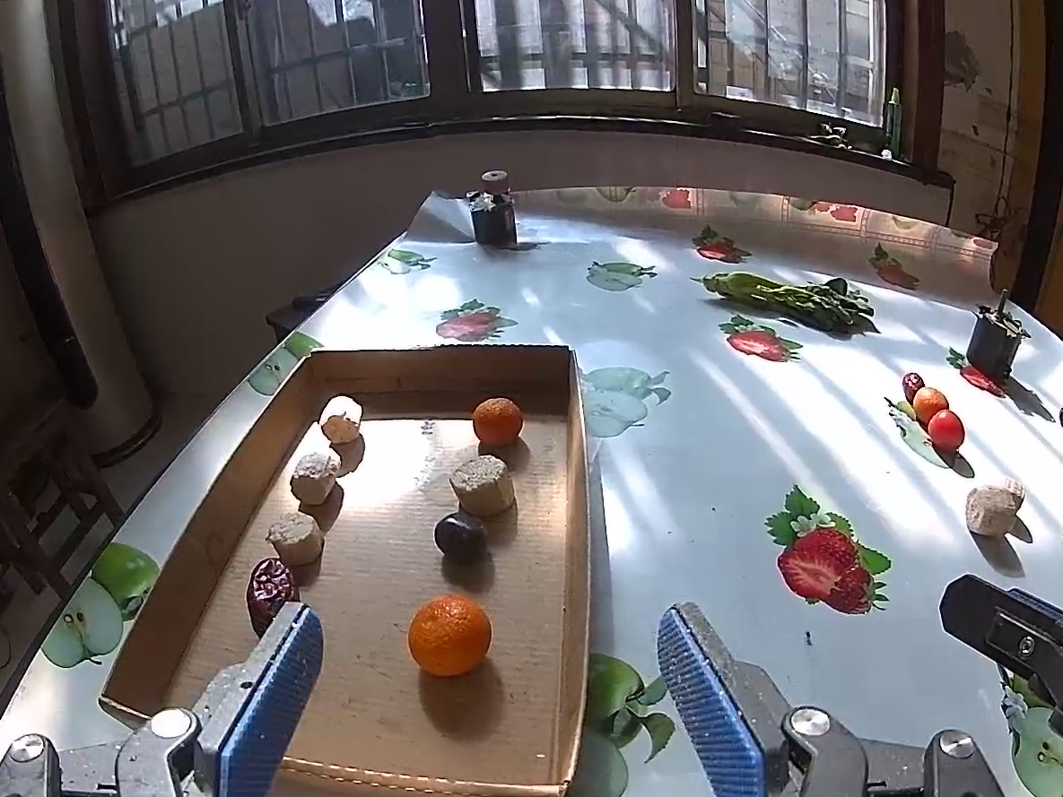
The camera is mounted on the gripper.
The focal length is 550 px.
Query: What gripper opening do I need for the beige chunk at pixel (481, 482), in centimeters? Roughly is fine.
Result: The physical width of the beige chunk at pixel (481, 482) comes out to 3 centimeters.
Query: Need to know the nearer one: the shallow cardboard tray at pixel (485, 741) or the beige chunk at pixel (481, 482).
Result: Measured from the camera, the closer of the shallow cardboard tray at pixel (485, 741) and the beige chunk at pixel (481, 482) is the shallow cardboard tray.
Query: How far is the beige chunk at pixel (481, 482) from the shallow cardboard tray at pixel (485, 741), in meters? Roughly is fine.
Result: The 3D distance between the beige chunk at pixel (481, 482) and the shallow cardboard tray at pixel (485, 741) comes to 0.14 meters.
